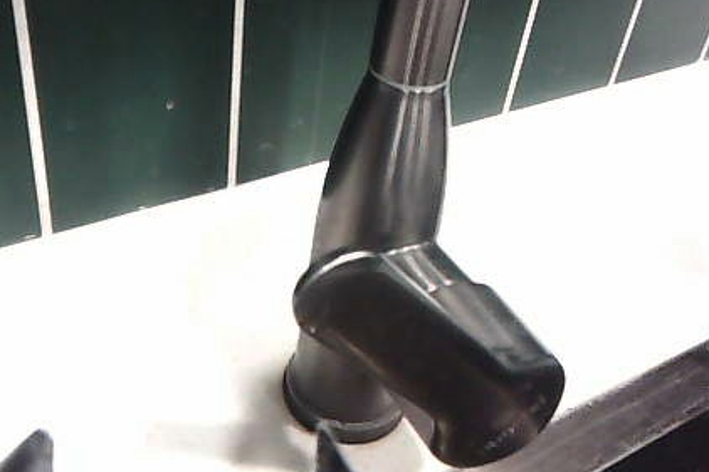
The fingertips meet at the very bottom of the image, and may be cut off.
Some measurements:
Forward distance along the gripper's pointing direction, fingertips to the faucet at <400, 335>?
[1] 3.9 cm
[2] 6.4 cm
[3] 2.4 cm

[2] 6.4 cm

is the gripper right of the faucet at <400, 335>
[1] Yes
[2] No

[2] No

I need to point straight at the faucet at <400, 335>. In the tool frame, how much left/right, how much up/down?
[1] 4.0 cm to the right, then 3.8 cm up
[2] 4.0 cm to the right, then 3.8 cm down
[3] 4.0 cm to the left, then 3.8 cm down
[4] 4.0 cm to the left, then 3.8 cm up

[2] 4.0 cm to the right, then 3.8 cm down

